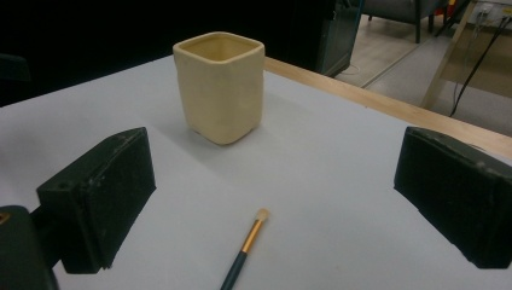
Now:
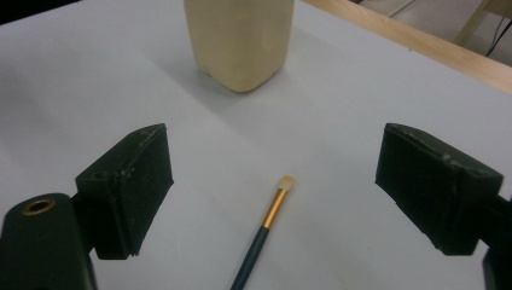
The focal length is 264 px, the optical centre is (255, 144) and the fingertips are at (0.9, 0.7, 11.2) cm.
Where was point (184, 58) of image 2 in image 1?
[177, 120]
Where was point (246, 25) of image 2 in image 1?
[225, 90]
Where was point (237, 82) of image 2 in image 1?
[220, 136]
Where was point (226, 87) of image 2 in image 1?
[212, 141]
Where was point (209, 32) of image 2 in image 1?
[196, 96]
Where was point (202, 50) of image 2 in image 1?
[191, 111]
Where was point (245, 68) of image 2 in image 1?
[226, 123]
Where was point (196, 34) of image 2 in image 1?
[186, 99]
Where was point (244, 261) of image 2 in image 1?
[225, 282]
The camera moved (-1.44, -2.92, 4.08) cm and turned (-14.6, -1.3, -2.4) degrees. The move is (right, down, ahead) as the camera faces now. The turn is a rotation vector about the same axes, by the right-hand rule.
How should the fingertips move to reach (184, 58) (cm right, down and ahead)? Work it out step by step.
Match in image 1: (177, 120)
Lens distortion: small
With the camera's turn undone = (177, 120) rotated by (14.6, 1.3, 2.4) degrees = (182, 46)
Shift in y = 46 - 58 = -12 px
Pixels from centre = 46 - 144 = -98 px
Depth = (focal length * move down - pixels from centre * move ahead) / shift = (264 * (-2.92) - (-98) * 4.08) / (-12) = (-770.88 - (-399.84)) / (-12) = -371.04 / (-12) = 30.9 cm
Right of the camera: about -8.4 cm
Down from the camera: about -10.2 cm
Offset = (right, down, depth) - fingertips = (-8.4, -10.2, 30.9) - (0.9, 0.7, 11.2) = (-9.3, -10.9, 19.7) cm
Would closing now pinch that exact spot? no
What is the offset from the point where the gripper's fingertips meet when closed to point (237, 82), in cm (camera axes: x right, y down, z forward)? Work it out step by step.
Match in image 1: (220, 136)
Lens distortion: small
With the camera's turn undone = (220, 136) rotated by (14.6, 1.3, 2.4) degrees = (227, 65)
Shift in y = 65 - 82 = -17 px
Pixels from centre = 65 - 144 = -79 px
Depth = (focal length * move down - pixels from centre * move ahead) / shift = (264 * (-2.92) - (-79) * 4.08) / (-17) = (-770.88 - (-322.32)) / (-17) = -448.56 / (-17) = 26.4 cm
Right of the camera = (x - centre x) * depth / focal length = (237 - 255) * 26.4 / 264 = -1.8 cm
Down from the camera = (y - centre y) * depth / focal length = (82 - 144) * 26.4 / 264 = -6.2 cm
Offset = (right, down, depth) - fingertips = (-1.8, -6.2, 26.4) - (0.9, 0.7, 11.2) = (-2.7, -6.9, 15.2) cm
Would closing now pinch that exact spot? no
